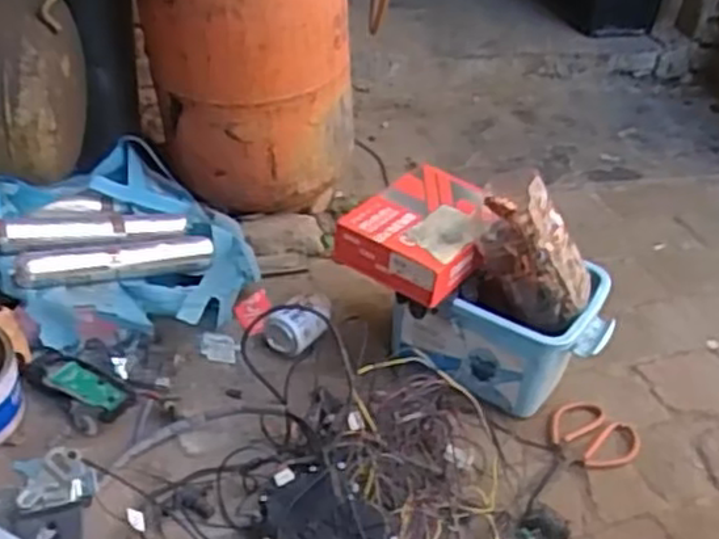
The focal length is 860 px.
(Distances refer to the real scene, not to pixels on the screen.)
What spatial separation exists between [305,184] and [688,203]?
74.2 centimetres

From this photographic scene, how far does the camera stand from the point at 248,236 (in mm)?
1313

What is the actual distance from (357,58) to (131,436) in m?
1.000

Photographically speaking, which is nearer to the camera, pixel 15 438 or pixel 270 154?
pixel 15 438

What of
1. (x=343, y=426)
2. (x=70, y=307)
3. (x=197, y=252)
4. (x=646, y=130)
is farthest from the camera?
(x=646, y=130)

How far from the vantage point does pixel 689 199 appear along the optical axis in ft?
5.268

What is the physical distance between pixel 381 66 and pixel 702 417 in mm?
989

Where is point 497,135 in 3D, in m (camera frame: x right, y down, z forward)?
(0.276, -0.264, 1.707)

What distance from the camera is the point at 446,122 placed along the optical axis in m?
1.739

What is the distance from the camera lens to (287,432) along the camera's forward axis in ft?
3.347

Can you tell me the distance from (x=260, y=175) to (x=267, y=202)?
5.1cm

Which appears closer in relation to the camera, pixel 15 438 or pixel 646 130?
pixel 15 438

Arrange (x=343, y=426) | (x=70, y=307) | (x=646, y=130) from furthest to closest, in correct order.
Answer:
(x=646, y=130)
(x=70, y=307)
(x=343, y=426)

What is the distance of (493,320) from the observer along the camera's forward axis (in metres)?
1.020

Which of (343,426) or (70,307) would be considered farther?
(70,307)

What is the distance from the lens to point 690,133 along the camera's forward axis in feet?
5.827

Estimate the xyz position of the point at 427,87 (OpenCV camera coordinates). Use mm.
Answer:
(142, -380, 1807)

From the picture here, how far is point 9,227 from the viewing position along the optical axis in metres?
1.123

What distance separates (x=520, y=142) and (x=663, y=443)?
81.0 cm

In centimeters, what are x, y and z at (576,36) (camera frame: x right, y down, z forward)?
(47.4, -50.7, 188.0)

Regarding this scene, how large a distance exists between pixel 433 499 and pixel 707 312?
0.626 meters

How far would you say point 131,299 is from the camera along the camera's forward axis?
113.8cm

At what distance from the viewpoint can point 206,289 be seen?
1.194 metres
